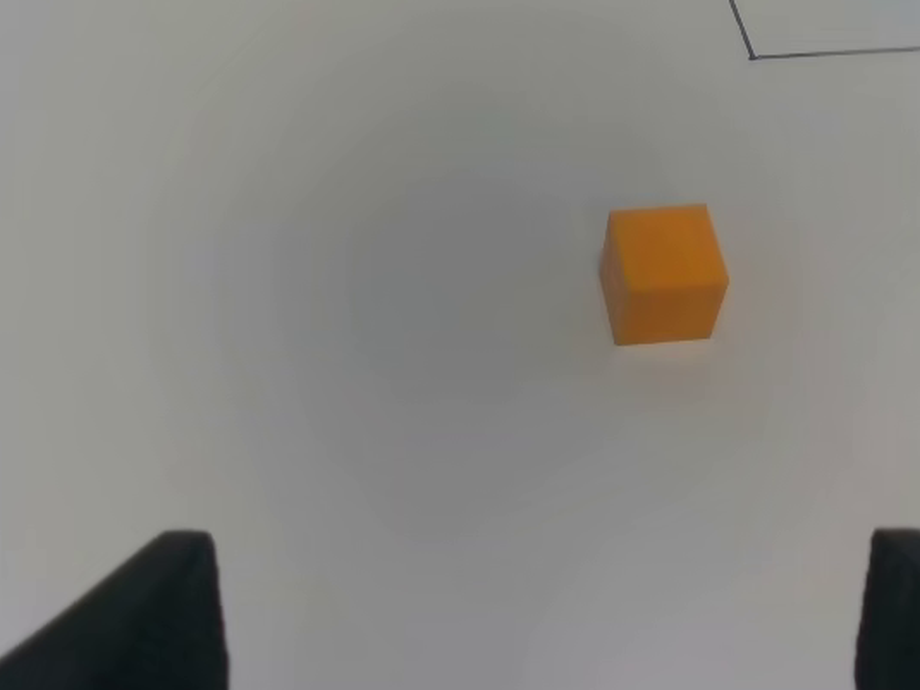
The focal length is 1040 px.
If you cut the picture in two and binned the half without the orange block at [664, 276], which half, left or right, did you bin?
Left.

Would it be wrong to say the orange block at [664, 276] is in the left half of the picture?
Yes.

